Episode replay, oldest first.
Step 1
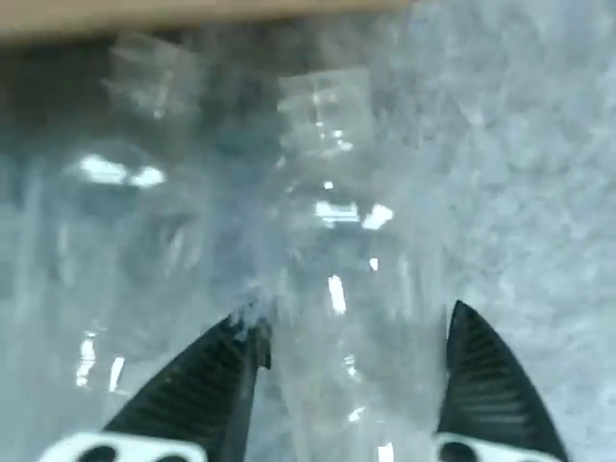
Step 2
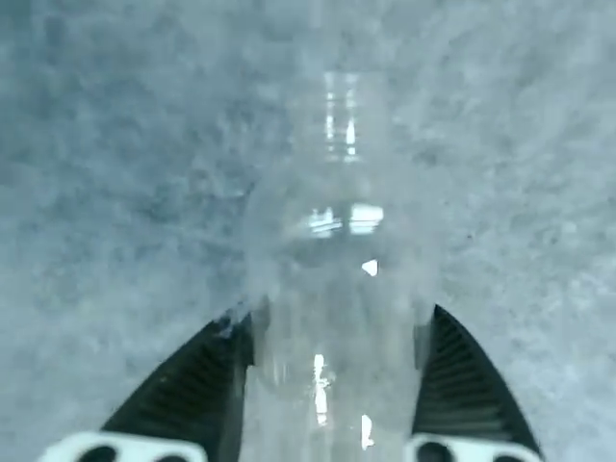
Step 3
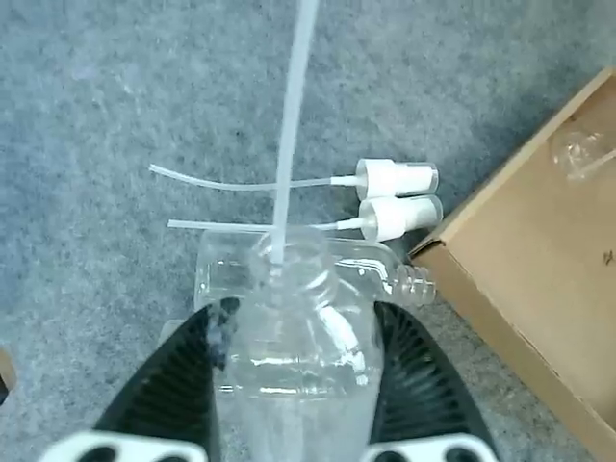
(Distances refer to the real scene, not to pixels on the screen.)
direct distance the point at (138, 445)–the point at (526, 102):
0.281 meters
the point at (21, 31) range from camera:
0.238 meters
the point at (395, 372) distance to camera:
0.098 meters
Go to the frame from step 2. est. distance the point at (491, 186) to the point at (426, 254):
0.027 meters
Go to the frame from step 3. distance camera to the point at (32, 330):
0.199 meters
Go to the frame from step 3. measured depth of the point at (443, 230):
0.195 meters
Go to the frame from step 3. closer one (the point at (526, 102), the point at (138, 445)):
the point at (138, 445)
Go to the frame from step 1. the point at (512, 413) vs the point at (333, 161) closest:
the point at (512, 413)
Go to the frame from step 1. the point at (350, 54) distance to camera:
0.106 meters
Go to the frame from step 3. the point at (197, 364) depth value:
0.098 meters
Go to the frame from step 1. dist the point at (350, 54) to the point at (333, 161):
0.026 meters
